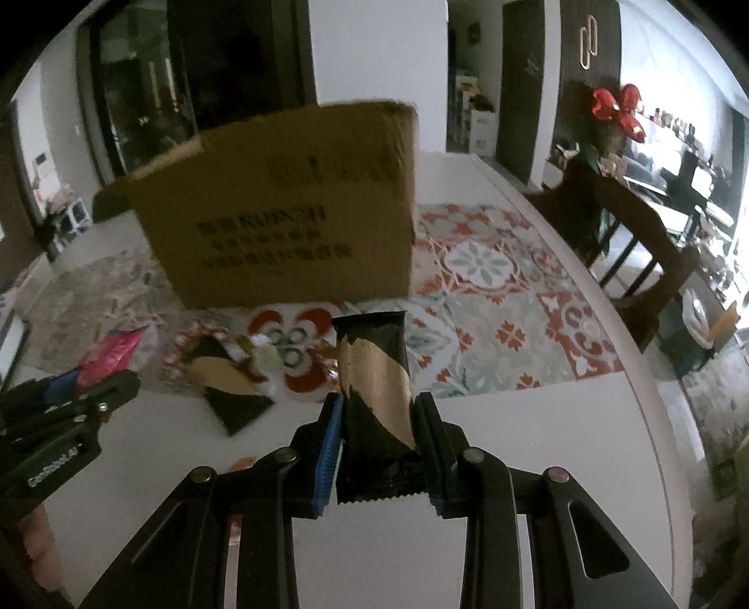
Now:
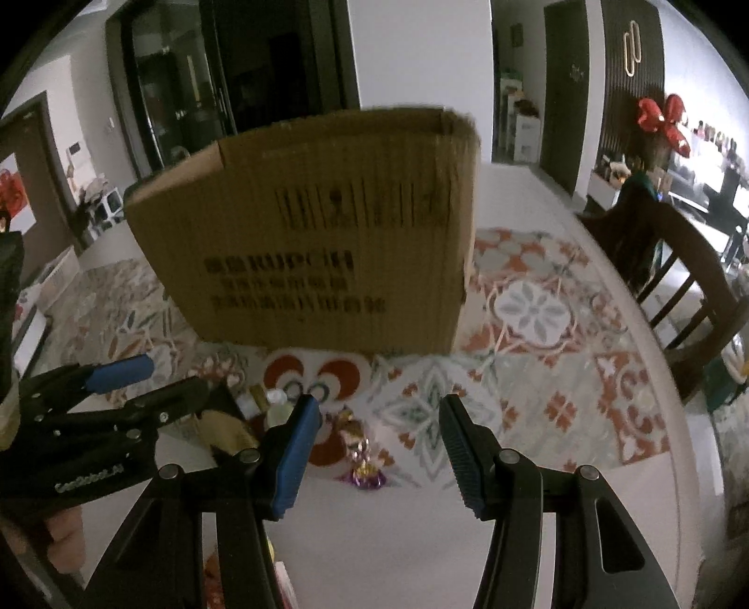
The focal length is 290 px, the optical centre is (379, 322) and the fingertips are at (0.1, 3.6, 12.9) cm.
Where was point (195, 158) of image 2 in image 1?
[185, 148]
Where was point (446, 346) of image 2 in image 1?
[404, 290]
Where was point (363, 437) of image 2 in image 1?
[340, 359]
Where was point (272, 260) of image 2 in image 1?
[259, 217]
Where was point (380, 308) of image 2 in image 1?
[347, 253]
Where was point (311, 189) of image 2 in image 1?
[291, 154]
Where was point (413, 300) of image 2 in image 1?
[373, 244]
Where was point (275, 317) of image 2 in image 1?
[257, 274]
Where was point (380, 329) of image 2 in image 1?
[347, 274]
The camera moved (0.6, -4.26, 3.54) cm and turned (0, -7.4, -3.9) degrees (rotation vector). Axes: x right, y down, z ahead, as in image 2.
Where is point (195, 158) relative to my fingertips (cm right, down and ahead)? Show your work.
In image 1: (185, 148)
Lens distortion: too large to triangulate
Estimated depth ≈ 19.6 cm
Right of the camera ≈ -17.0 cm
Down from the camera ≈ -15.2 cm
From the fingertips = (right, down, depth) − fingertips = (-17.0, -15.2, 19.6) − (0.1, 3.6, 12.9) = (-17.1, -18.8, 6.7) cm
Between the fingers? no
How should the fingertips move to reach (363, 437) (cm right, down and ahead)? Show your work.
In image 1: (340, 359)
Lens distortion: too large to triangulate
Estimated depth ≈ 15.5 cm
Right of the camera ≈ -0.9 cm
Down from the camera ≈ 6.5 cm
From the fingertips = (right, down, depth) − fingertips = (-0.9, 6.5, 15.5) − (0.1, 3.6, 12.9) = (-1.0, 2.9, 2.6) cm
Between the fingers? no
